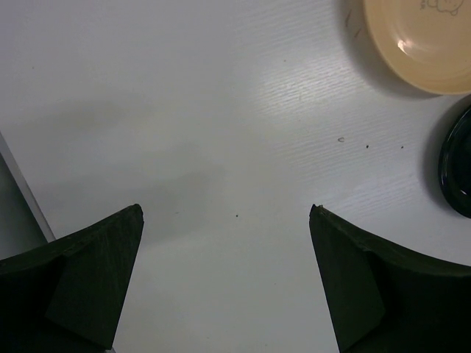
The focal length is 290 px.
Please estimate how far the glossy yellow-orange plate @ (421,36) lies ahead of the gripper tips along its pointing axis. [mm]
207
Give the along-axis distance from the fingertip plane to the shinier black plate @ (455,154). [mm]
135
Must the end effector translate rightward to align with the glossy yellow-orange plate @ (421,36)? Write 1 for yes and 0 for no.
1
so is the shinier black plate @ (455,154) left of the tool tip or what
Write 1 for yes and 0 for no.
0
